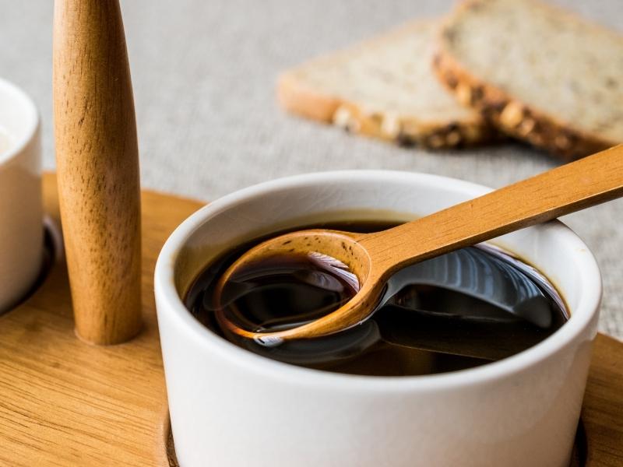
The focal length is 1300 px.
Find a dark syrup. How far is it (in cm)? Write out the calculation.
Location: (390, 331)
Endpoints: (188, 303), (561, 324)
Apparent span = √((561 − 188)² + (324 − 303)²) = 374 px
Actual span ≈ 8.3 cm
Distance = focal length × actual span ÷ apparent span = 1300 × 8.3 ÷ 374 = 28.9 cm
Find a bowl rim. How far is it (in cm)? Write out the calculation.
Location: (360, 381)
Endpoints: (154, 285), (596, 313)
Apparent span = √((596 − 154)² + (313 − 285)²) = 443 px
Actual span ≈ 8.9 cm
Distance = focal length × actual span ÷ apparent span = 1300 × 8.9 ÷ 443 = 26.1 cm
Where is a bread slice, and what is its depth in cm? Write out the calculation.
Location: (383, 92)
Endpoints: (283, 73), (483, 118)
Apparent span = √((483 − 283)² + (118 − 73)²) = 205 px
Actual span ≈ 8.1 cm
Distance = focal length × actual span ÷ apparent span = 1300 × 8.1 ÷ 205 = 51.4 cm
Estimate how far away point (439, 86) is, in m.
0.530
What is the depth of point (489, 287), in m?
0.294
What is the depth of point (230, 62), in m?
0.568
